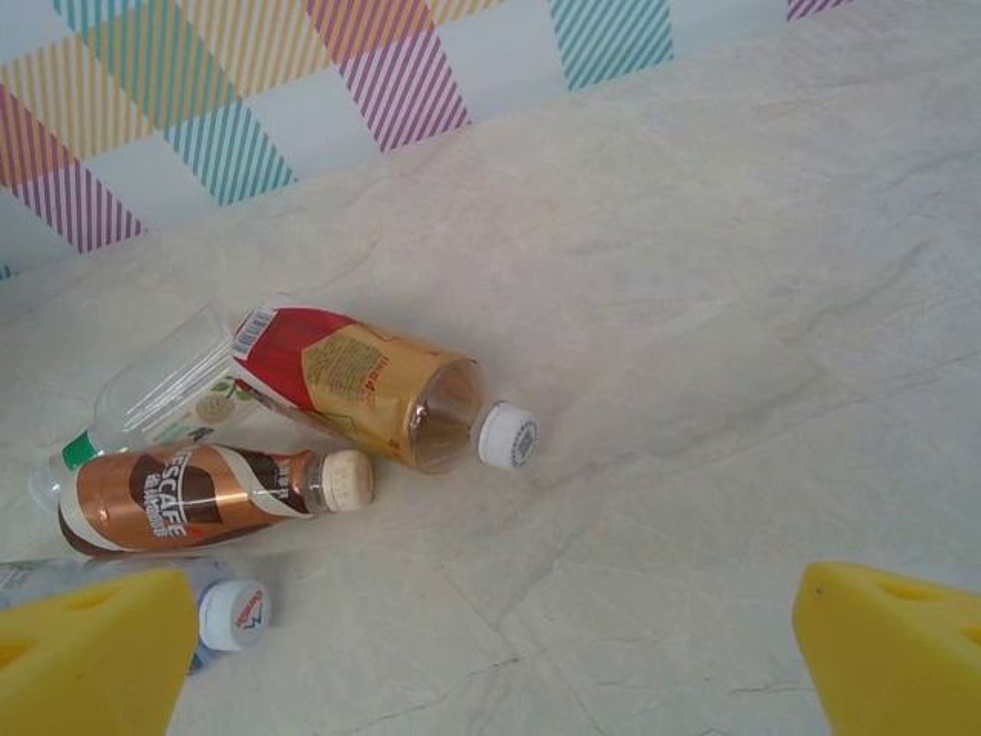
Q: Could you tell me whether the brown-labelled bottle near (178, 497) would fit into a gap 0.9 inches wide? True or false?
A: False
Q: Please estimate the real-world length of the brown-labelled bottle near (178, 497), taking its longest visible dimension. [inches]
A: Around 6.6 inches
Q: Estimate depth: the white cap near (509, 433). [inches]
A: Around 11.0 inches
